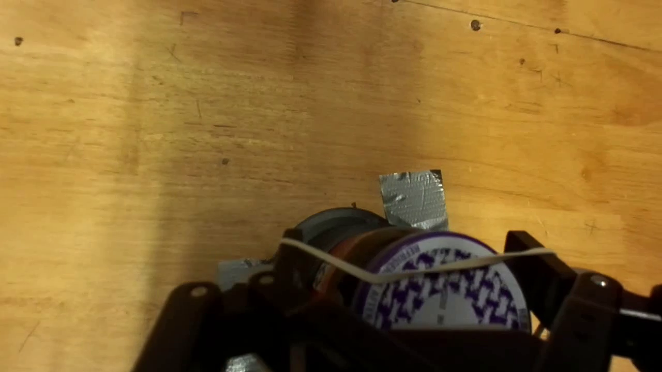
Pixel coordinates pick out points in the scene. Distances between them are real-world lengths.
spatial distance the point at column 403, row 189 to the point at column 118, row 89:
20.0 cm
the point at column 305, row 133 to the point at column 312, row 183 dist:
3.5 cm
camera-to-point at column 23, row 329 distance:
21.6 cm
